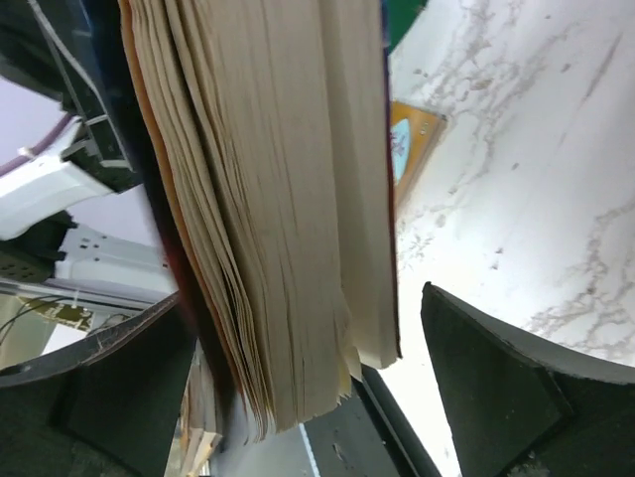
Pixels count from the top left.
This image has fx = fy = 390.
what depth is pixel (438,423) at
Reply in plain English.
The camera's distance to pixel (438,423) comes out to 318 mm.

what depth is pixel (438,249) at
Reply in plain English.
The camera's distance to pixel (438,249) comes out to 369 mm.

what depth is pixel (536,384) at
Reply in plain English.
The camera's distance to pixel (536,384) comes out to 73 mm.

